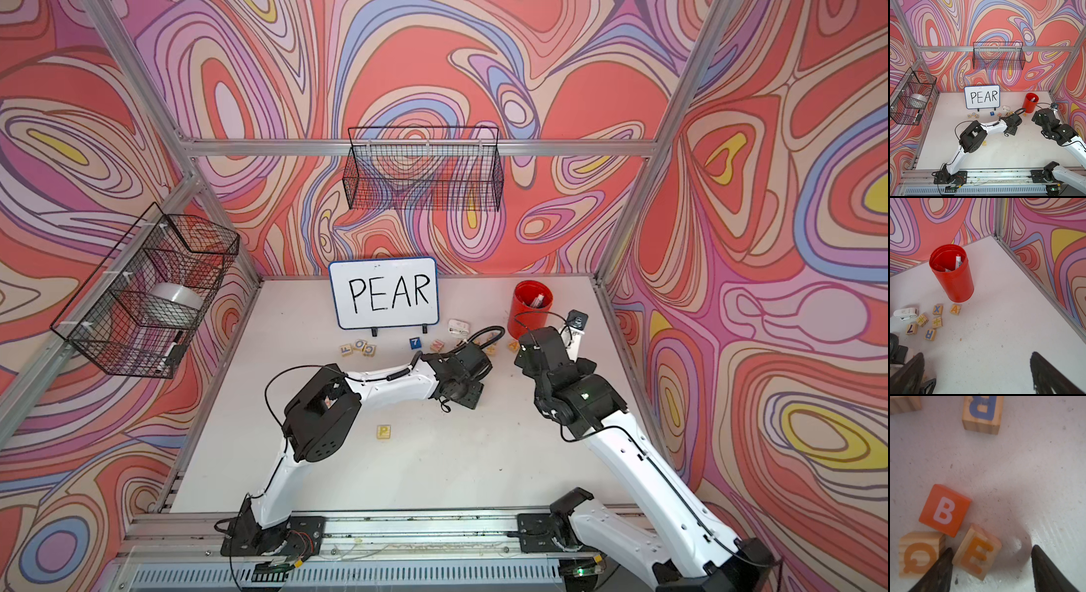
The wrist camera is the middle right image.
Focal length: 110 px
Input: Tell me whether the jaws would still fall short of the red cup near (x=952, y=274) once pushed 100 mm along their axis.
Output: yes
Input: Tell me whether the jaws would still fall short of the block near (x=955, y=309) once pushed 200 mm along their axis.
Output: yes
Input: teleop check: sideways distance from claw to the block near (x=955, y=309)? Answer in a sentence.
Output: The lateral move that lines the hand up with the block near (x=955, y=309) is 3.2 in to the left.
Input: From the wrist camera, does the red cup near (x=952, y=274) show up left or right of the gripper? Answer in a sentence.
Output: To bring the tool in line with the red cup near (x=952, y=274), nudge it left.
